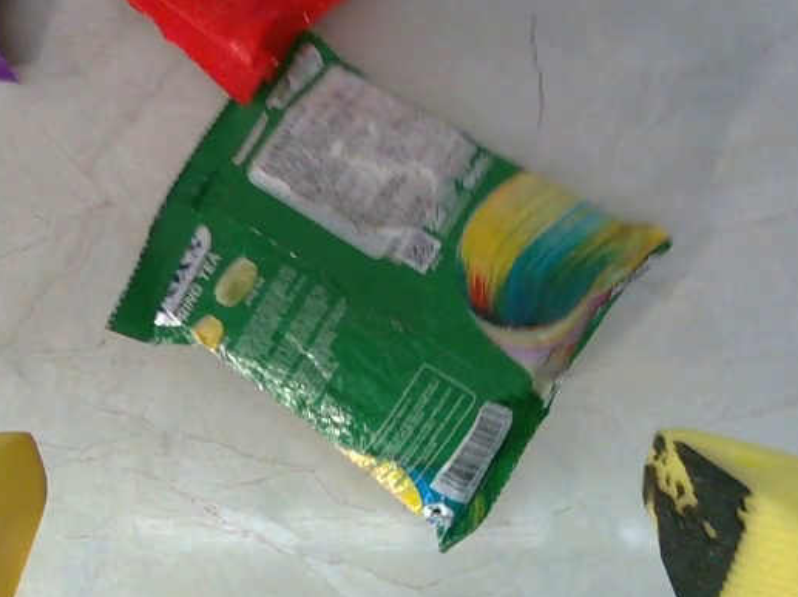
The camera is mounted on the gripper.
How far should the end effector advance along its axis to be level with the green packet at 399,283? In centimetres, please. Don't use digits. Eleven centimetres
Does the end effector need a leftward or rightward shift to align with the green packet at 399,283? Right
